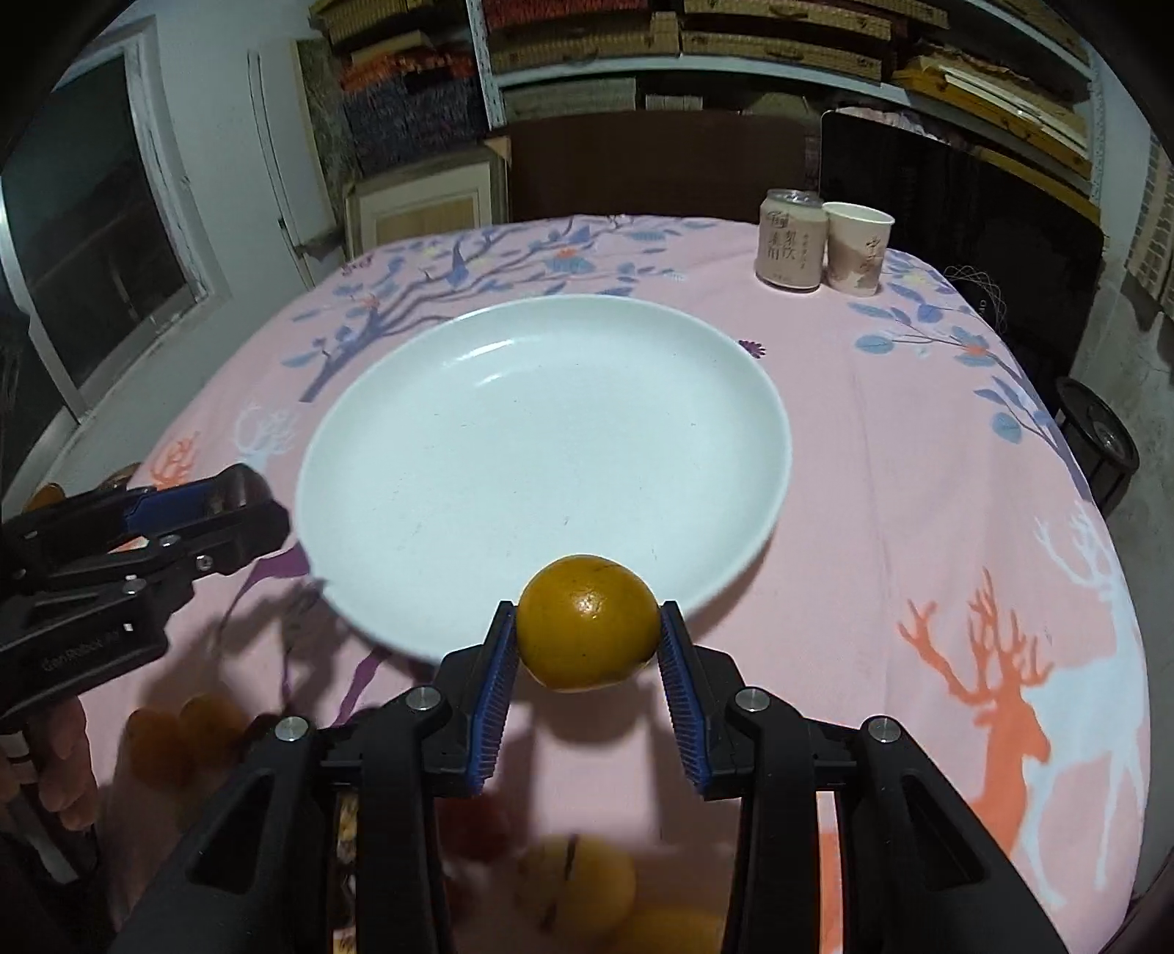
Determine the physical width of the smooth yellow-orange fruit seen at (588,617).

about 3.6 cm

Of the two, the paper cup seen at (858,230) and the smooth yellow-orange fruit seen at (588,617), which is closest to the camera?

the smooth yellow-orange fruit

